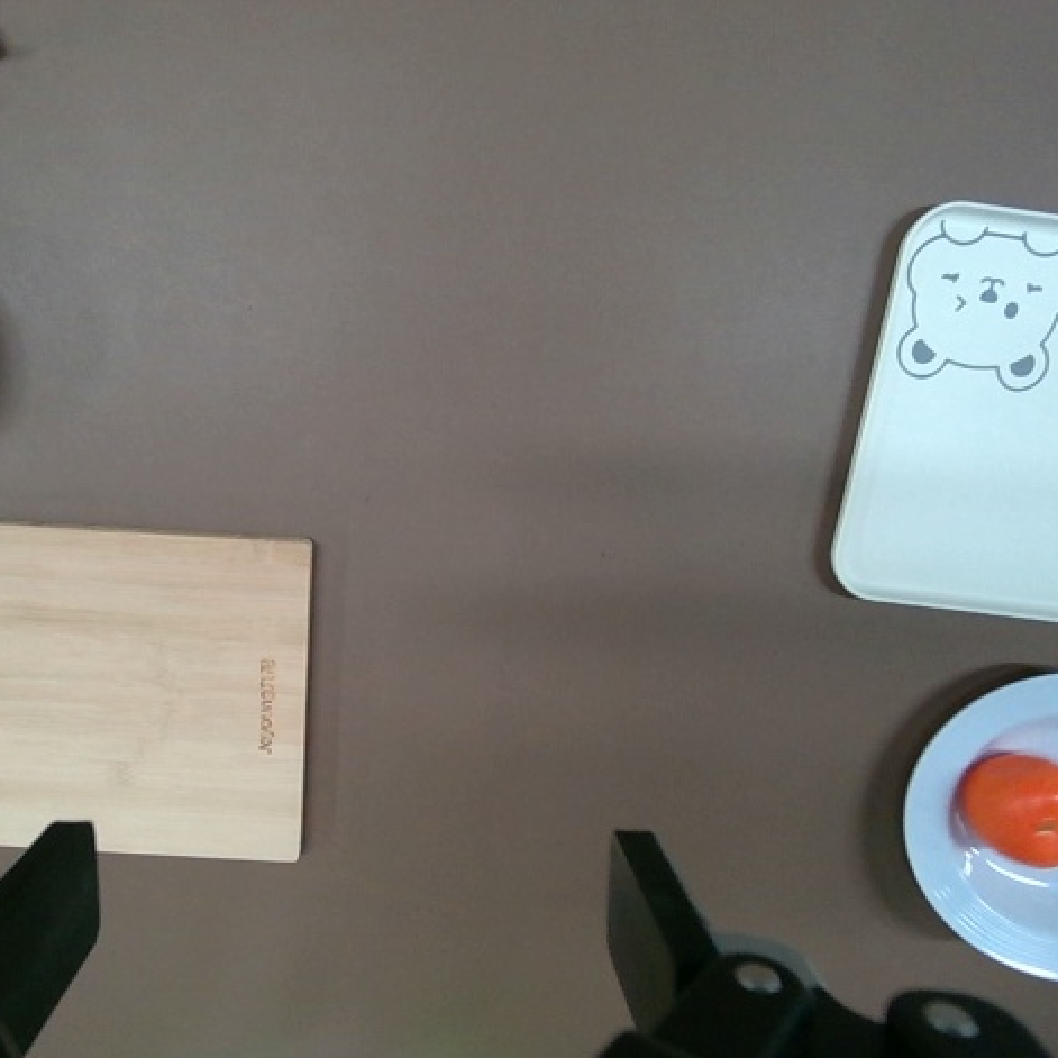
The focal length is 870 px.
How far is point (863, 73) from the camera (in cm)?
54.5
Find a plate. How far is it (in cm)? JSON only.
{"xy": [1047, 922], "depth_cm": 65.7}
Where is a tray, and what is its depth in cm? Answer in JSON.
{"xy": [982, 484], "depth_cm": 59.7}
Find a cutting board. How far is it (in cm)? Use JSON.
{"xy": [120, 672], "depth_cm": 60.3}
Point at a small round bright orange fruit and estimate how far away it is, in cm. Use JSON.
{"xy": [1023, 803], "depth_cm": 60.4}
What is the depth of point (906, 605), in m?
0.619
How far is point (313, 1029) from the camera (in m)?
0.677
